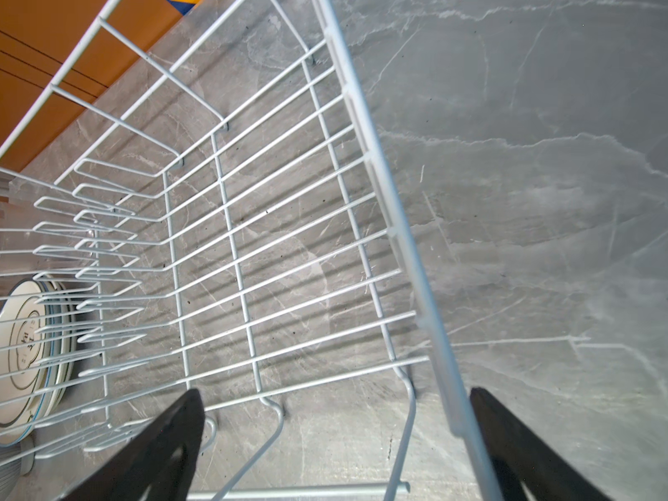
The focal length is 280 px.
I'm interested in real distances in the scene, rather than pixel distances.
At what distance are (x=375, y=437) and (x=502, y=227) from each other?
0.157 meters

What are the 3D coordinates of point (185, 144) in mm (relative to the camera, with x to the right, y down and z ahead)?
(-175, -117, 329)

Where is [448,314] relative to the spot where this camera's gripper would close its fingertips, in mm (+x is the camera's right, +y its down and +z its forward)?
(75, -9, 87)

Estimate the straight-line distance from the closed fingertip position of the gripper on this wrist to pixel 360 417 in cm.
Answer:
12.8

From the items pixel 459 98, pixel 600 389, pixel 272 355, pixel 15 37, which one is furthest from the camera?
pixel 15 37

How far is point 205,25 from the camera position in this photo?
0.334 metres

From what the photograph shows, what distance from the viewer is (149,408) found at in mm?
318

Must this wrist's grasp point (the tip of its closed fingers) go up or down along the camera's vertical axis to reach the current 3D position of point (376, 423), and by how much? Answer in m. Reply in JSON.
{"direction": "down", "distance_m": 0.065}

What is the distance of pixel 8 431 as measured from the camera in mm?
341

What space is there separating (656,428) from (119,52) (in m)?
0.674

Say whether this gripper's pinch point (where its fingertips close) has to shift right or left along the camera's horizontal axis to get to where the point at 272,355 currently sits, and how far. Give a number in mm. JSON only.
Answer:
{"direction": "left", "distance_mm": 53}

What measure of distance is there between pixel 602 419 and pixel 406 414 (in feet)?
0.334

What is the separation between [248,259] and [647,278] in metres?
0.271

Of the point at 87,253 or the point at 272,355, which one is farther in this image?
the point at 87,253

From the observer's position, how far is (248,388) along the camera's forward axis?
0.255 meters

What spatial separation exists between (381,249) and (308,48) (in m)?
0.191

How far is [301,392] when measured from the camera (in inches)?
9.02

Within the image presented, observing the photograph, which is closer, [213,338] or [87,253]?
[213,338]

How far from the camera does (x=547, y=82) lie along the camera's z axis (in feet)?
0.549

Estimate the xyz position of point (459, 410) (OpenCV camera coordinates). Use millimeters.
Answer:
(32, 38, 73)

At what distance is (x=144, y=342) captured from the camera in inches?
13.09

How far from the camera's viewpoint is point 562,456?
0.499ft

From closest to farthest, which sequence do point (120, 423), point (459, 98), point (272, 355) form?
point (459, 98), point (272, 355), point (120, 423)

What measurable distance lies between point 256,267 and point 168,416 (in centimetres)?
18.5

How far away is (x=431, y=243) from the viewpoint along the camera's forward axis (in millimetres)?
192

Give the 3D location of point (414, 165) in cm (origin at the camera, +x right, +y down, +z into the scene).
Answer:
(5.8, -5.7, 20.1)

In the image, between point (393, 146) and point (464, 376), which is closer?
point (464, 376)
